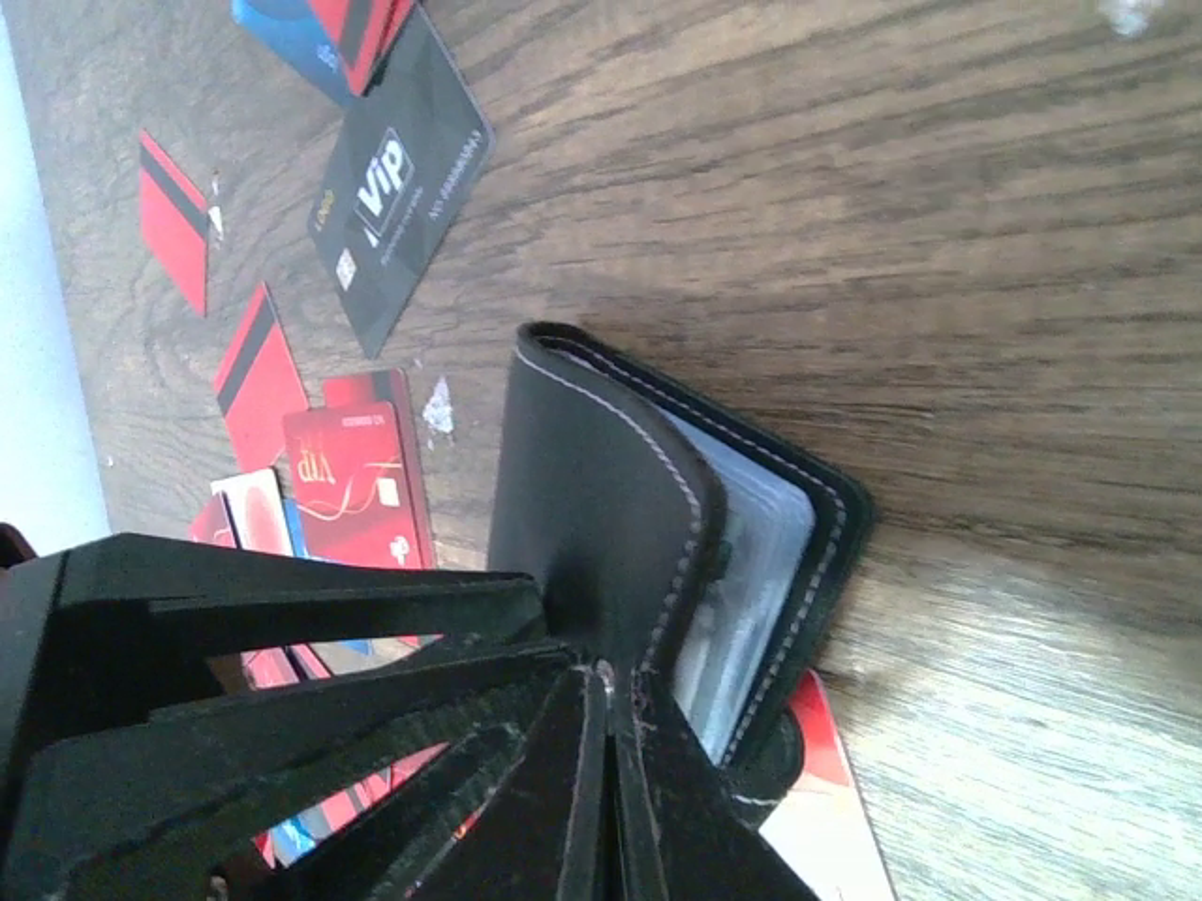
### Is the dark grey VIP card at pixel (416, 141) most distant from the right or left edge of the photo?
Right.

### After spinning the image a full circle, would the dark grey VIP card at pixel (416, 141) lie right or left of centre?
Left.

